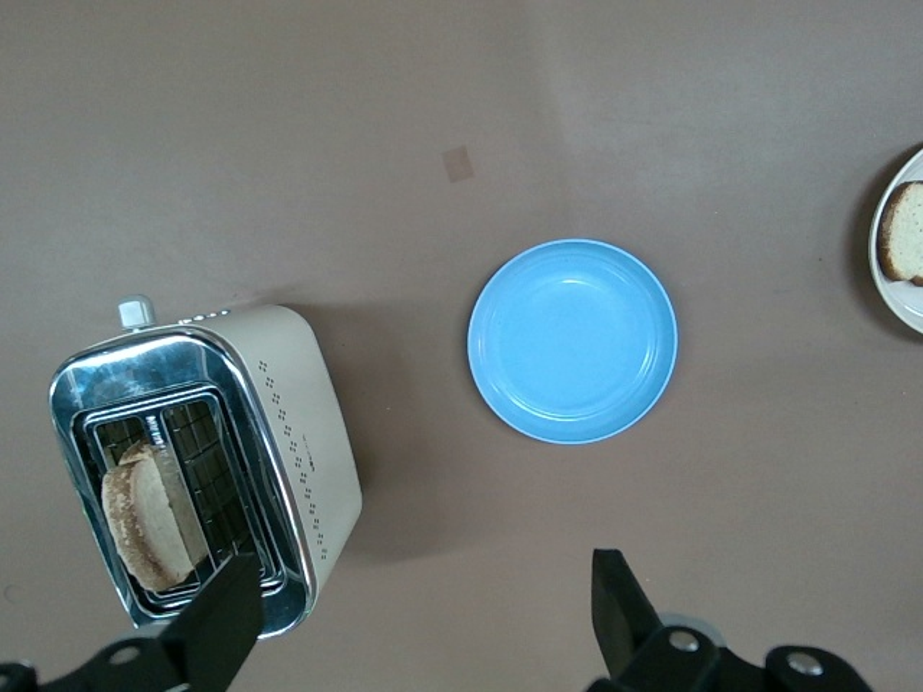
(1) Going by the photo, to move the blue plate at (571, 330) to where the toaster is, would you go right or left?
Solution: Left
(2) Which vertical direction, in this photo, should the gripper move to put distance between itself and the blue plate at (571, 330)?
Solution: Down
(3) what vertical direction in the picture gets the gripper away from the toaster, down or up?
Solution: Down
